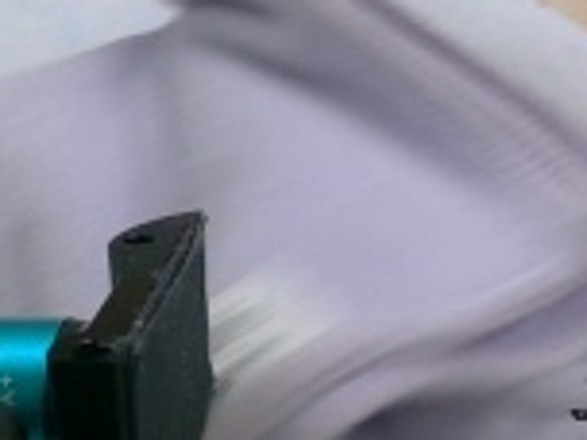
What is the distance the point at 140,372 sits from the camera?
0.243 ft

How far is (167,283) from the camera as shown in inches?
3.40

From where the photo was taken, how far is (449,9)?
1.182 ft

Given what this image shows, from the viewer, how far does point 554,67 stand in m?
0.344

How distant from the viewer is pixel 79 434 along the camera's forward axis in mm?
73

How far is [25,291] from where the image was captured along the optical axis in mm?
195

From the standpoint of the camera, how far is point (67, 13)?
30.3 cm

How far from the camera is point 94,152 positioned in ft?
0.700

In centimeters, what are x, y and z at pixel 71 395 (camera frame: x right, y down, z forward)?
(-1.9, 1.5, 7.2)

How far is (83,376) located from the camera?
72 mm
